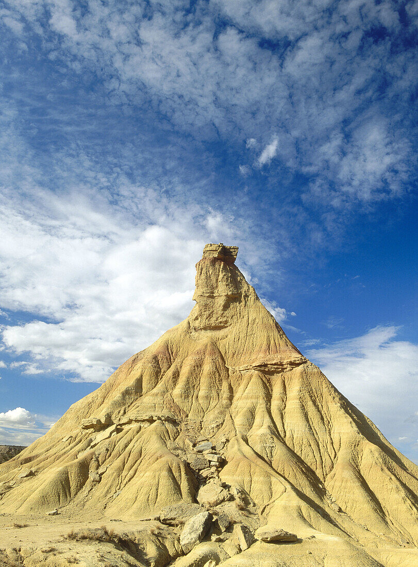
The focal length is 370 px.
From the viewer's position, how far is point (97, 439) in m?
48.1

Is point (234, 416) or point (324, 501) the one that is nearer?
point (324, 501)

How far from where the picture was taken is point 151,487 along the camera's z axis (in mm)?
38219

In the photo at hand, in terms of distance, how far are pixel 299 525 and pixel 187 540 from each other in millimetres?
10190

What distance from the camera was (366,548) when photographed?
31516mm

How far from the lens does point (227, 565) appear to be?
82.9ft

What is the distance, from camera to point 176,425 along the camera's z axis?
49.7m

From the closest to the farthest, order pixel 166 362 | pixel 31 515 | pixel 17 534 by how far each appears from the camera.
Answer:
1. pixel 17 534
2. pixel 31 515
3. pixel 166 362

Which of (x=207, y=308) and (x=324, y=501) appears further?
(x=207, y=308)

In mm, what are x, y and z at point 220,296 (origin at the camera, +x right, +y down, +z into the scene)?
(2137, 2277, 67500)

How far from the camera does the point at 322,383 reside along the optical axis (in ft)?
174

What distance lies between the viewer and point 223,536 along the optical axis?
30578mm

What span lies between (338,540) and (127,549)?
15.5 m

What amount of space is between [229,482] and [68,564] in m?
21.4

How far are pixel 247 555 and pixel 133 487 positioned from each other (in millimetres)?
16452

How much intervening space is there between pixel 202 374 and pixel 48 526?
29932mm

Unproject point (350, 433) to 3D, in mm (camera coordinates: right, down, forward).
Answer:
(17376, 18486, 46062)

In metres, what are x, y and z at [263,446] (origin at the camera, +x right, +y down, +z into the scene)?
(6.48, 19.48, 44.84)

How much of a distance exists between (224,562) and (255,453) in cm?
1743

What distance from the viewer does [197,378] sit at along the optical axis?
2270 inches

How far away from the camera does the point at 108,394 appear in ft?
196

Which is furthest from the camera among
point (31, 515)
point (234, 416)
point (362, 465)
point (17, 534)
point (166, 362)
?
point (166, 362)
